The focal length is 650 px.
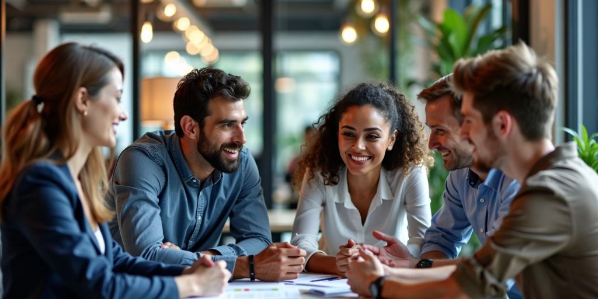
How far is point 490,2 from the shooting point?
5.43 meters

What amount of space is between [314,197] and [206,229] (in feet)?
1.56

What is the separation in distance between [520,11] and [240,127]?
3.04m

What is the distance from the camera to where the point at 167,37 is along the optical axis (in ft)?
42.5

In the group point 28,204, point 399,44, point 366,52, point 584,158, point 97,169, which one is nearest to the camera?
point 28,204

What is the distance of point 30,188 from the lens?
5.09ft

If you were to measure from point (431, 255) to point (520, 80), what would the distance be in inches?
40.1

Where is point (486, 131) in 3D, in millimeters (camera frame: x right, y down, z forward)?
(479, -47, 1653)

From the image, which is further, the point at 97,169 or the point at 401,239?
the point at 401,239

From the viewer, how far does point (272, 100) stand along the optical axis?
6.07 metres

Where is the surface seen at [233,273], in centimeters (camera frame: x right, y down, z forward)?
(-22, 41, 216)

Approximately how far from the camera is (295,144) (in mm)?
10094

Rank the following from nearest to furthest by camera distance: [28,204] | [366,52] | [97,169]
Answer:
[28,204]
[97,169]
[366,52]

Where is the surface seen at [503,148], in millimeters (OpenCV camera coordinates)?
(518, -2, 1646)

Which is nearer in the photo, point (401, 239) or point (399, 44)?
point (401, 239)

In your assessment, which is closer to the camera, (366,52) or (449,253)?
(449,253)

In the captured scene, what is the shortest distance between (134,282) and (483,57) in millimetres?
1078

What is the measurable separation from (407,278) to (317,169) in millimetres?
1038

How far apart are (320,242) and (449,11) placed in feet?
9.10

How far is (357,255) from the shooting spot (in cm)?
224

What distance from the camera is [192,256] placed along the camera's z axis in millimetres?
2227

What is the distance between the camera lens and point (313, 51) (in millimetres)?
13000

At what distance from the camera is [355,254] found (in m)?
2.24
